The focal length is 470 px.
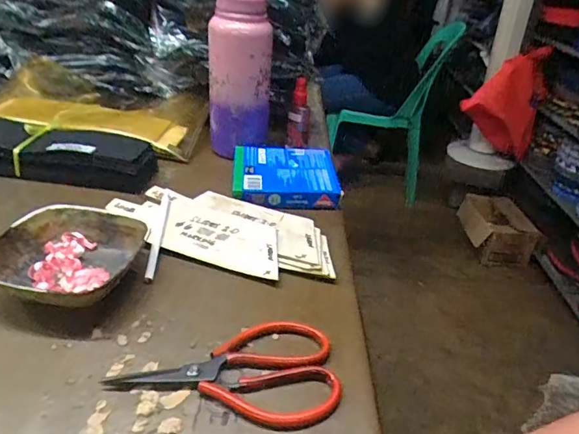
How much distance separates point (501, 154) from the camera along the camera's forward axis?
1.971 meters

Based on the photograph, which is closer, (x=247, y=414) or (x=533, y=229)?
(x=247, y=414)

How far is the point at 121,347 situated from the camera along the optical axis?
400 millimetres

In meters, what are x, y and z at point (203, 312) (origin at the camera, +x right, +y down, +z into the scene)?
(-0.081, 0.090, 0.446)

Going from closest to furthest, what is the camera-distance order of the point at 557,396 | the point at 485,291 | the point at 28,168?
the point at 28,168 < the point at 557,396 < the point at 485,291

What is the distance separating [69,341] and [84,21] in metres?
0.594

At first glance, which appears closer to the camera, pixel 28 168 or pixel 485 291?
pixel 28 168

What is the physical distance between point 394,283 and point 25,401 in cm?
138.4

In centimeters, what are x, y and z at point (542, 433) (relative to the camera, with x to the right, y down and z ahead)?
(17.7, 15.1, 31.6)

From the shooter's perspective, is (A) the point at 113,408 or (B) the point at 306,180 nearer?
(A) the point at 113,408

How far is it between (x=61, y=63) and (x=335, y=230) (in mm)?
587

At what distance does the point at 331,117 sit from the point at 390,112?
0.252 meters

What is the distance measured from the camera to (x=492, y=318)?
4.823 ft

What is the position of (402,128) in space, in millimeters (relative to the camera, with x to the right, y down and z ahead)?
(509, -396, 2066)

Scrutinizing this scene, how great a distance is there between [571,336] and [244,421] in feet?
4.610

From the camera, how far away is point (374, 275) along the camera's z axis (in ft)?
5.369

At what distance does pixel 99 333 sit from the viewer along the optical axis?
1.356ft

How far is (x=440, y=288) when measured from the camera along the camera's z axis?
1.561 meters

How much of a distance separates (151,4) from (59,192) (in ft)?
1.120

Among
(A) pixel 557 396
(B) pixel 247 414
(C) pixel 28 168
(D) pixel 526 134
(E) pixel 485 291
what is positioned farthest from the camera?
(D) pixel 526 134

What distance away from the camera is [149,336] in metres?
0.413

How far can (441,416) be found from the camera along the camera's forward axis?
1.234 metres

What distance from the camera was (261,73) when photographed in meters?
0.668
